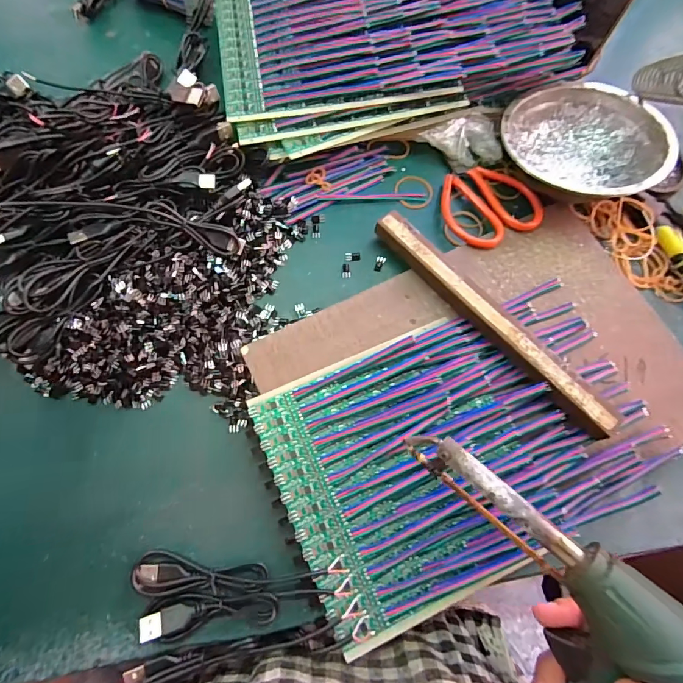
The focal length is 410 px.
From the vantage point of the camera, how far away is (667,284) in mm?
352

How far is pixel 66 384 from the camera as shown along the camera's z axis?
290mm

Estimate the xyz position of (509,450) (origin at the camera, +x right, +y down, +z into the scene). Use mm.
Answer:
(115, 74, 298)

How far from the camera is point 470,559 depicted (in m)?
0.276

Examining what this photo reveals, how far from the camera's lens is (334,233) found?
345 mm

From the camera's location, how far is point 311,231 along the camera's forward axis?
0.343 m

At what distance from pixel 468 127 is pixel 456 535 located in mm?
322

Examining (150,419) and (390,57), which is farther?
(390,57)

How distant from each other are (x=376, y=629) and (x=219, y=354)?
0.661 feet

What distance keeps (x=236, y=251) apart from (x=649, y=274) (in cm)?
33.7

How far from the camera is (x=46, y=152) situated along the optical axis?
288 millimetres

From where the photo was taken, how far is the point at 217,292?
0.312 metres

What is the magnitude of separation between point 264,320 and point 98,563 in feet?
0.637

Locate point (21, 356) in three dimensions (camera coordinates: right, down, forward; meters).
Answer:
(-0.231, 0.010, 0.282)

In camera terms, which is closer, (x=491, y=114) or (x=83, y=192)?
(x=83, y=192)

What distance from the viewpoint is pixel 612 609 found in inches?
8.14

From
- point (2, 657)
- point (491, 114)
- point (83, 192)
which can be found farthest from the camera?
point (491, 114)

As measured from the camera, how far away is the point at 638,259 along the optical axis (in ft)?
1.167

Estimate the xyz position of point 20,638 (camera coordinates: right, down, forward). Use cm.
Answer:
(-19.7, 18.2, 25.0)

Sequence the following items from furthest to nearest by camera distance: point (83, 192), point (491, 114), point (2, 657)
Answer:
1. point (491, 114)
2. point (83, 192)
3. point (2, 657)

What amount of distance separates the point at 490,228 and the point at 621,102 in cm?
15.5

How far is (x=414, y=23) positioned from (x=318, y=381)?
0.309 meters
